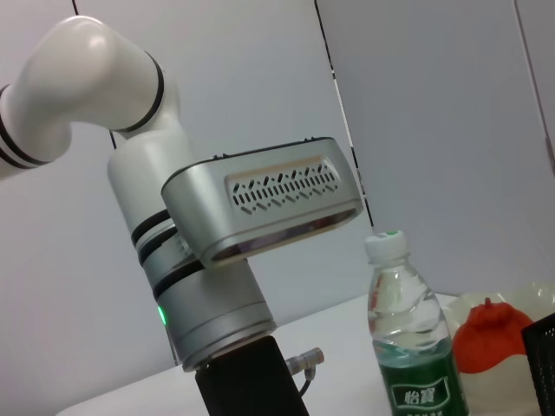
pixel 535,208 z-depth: 64.3 cm
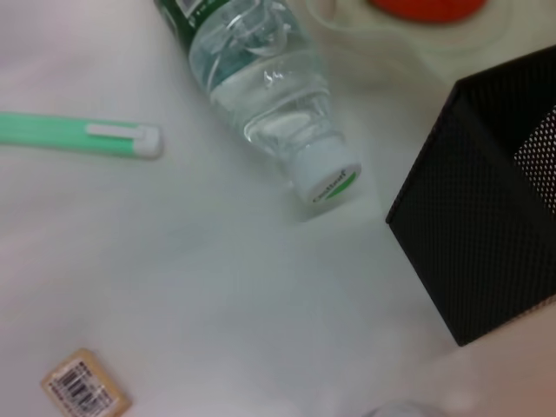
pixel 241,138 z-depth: 28.4 cm
